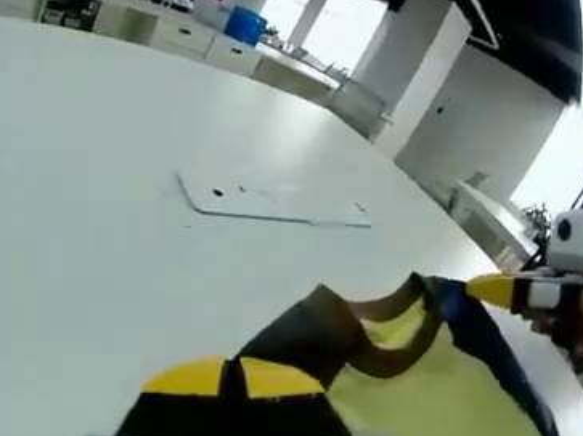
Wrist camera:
[request] Is the garment at (442, 427) less than 0.1 m from the camera? Yes or no?
[reply] No.
[request] how far away is point (365, 13) from the camera in this shot
[reply] 4.73 m.
[request] From the camera's point of view, how much farther is point (432, 149) than point (95, 319)?
[reply] 4.53 m.
[request] How far is point (368, 37) from me, looking through this camera?
[reply] 4.69 m.
